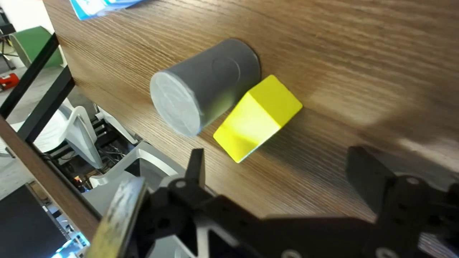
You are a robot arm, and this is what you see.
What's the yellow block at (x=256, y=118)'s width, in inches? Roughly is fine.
Looks like 1 in.
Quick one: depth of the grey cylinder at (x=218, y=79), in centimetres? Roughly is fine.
Roughly 15 cm.
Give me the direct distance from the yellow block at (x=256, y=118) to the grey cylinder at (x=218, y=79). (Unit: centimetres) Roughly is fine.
roughly 3 cm
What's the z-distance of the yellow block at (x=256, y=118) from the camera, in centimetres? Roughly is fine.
It's 16 cm away.
